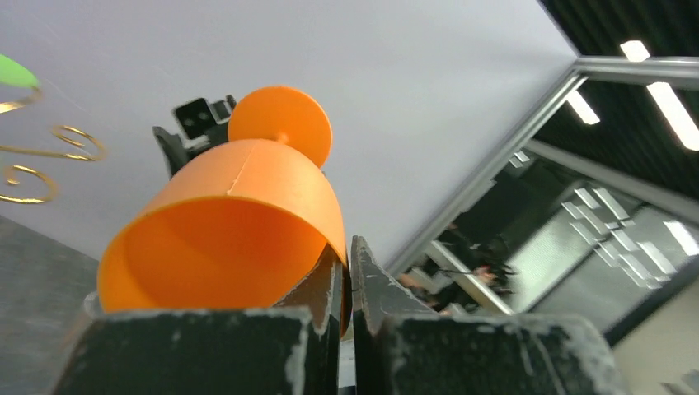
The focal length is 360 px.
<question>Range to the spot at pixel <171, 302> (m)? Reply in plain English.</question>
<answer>The camera is 0.143 m from the spot at pixel <171, 302>.</answer>
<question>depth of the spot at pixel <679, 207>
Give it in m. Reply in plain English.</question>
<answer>Roughly 3.451 m.</answer>
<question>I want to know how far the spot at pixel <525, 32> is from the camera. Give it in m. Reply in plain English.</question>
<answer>Depth: 0.704 m.</answer>
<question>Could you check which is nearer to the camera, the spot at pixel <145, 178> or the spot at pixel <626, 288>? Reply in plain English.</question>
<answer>The spot at pixel <145, 178> is closest.</answer>
